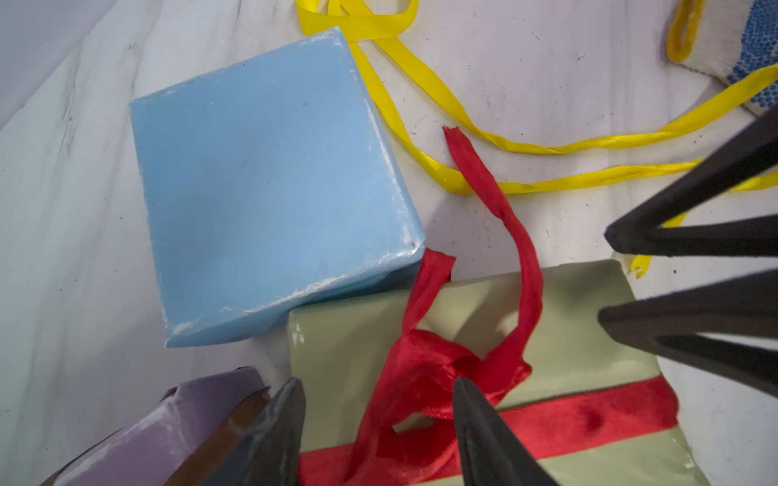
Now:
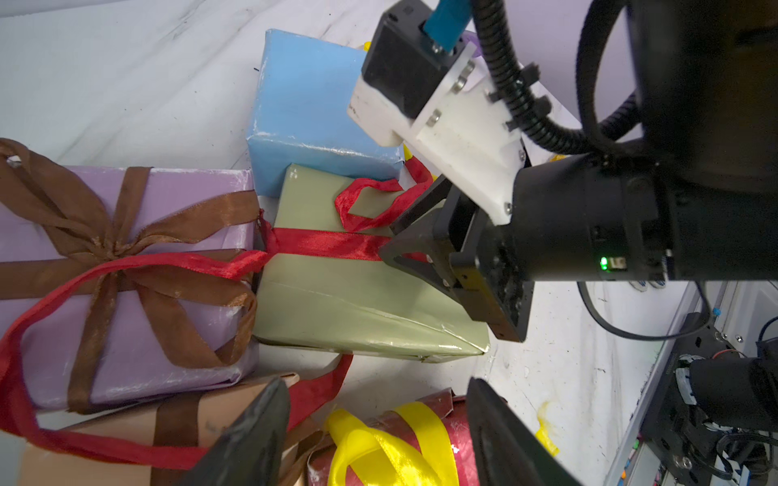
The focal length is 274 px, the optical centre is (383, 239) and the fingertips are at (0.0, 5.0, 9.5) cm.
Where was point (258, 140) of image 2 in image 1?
[182, 338]
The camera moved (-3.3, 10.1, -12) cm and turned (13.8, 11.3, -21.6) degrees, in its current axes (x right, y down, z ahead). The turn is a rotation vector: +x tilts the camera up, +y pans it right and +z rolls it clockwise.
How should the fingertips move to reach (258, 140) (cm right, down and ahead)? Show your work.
In image 1: (182, 338)
Lens distortion: small
With the camera's turn undone = (182, 338) rotated by (-13.8, -11.3, 21.6) degrees = (8, 326)
Shift in x = 8 - 258 = -250 px
Pixels from centre = 8 - 383 = -375 px
Depth = (focal length * move right - pixels from centre * move ahead) / shift = (274 * (-3.3) - (-375) * (-12)) / (-250) = (-904.2 - 4500) / (-250) = -5404.2 / (-250) = 21.6 cm
Right of the camera ≈ -9.8 cm
Down from the camera ≈ -7.3 cm
Offset = (right, down, depth) - fingertips = (-9.8, -7.3, 21.6) - (0.0, 5.0, 9.5) = (-9.8, -12.3, 12.1) cm
Is that point where the fingertips would close? no
